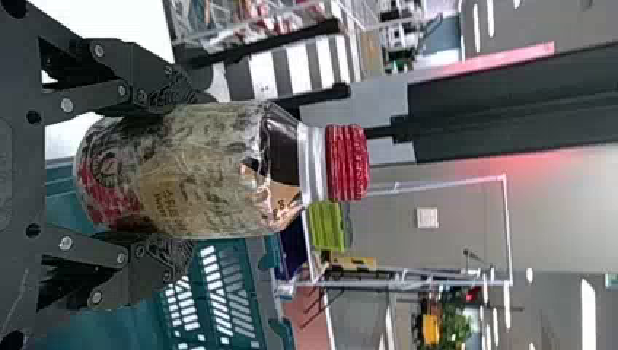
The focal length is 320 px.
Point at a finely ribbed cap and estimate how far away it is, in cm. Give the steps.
Pixel: (347, 162)
Edge pixels: (347, 126), (347, 200)
Span in the image = 200 − 126 = 74 px
Actual span ≈ 3.7 cm
Depth = focal length × actual span ÷ span in the image = 320 × 3.7 ÷ 74 = 16.0 cm
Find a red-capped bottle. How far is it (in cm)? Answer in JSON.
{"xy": [210, 172], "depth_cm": 13.3}
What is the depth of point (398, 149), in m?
2.026
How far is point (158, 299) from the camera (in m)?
0.518
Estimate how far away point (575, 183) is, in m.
1.701
